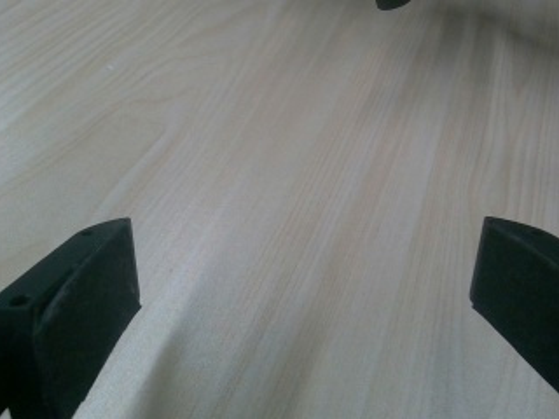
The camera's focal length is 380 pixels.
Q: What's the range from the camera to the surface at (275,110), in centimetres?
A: Close to 19.7 centimetres.
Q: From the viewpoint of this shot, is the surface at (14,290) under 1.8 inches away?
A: No.
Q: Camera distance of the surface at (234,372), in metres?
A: 0.128 metres from the camera.
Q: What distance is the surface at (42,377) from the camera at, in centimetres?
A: I'd say 5.8 centimetres.
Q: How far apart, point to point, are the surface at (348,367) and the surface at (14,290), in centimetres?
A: Just about 10.9 centimetres.
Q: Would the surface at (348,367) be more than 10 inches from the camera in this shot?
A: No.
